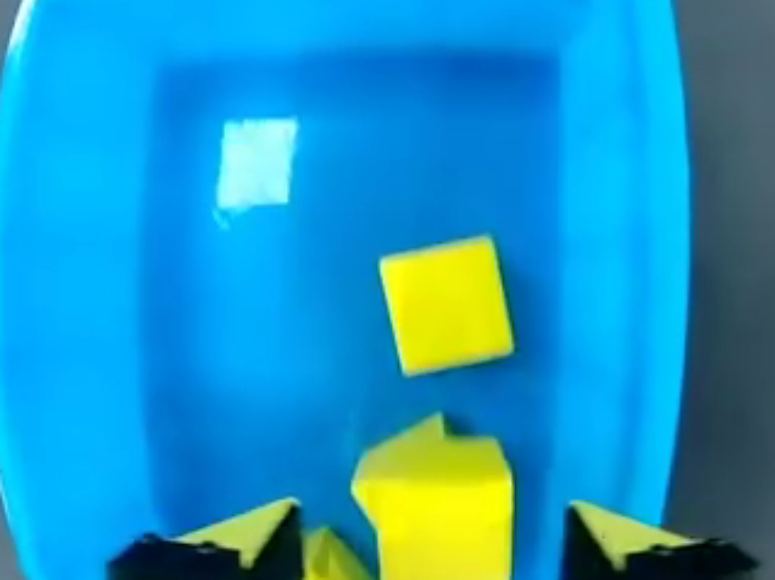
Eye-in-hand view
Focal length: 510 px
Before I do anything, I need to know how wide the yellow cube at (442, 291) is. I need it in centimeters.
The span of the yellow cube at (442, 291) from edge to edge is 3.3 centimeters.
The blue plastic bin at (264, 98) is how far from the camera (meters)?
Relative to the camera, the blue plastic bin at (264, 98) sits at a depth of 0.159 meters.
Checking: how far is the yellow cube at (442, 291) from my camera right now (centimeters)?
The distance from the camera to the yellow cube at (442, 291) is 14.6 centimeters.
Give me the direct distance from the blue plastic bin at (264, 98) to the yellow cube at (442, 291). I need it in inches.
A string stretched from the blue plastic bin at (264, 98) to the yellow cube at (442, 291) would measure 3.6 inches.
